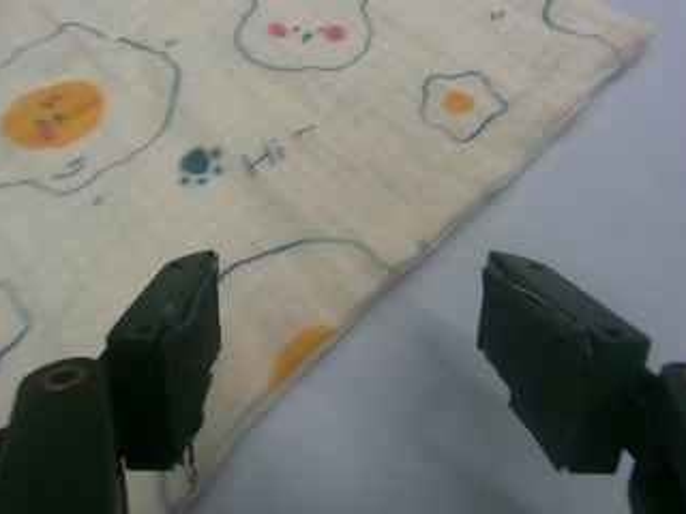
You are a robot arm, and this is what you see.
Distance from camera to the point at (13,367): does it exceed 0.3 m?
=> No
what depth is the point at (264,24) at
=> ~18.5 cm
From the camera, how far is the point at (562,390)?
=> ~7.4 cm
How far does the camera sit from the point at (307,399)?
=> ~12.4 cm
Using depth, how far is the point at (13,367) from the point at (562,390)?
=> ~14.1 cm
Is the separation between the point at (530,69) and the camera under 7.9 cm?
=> No
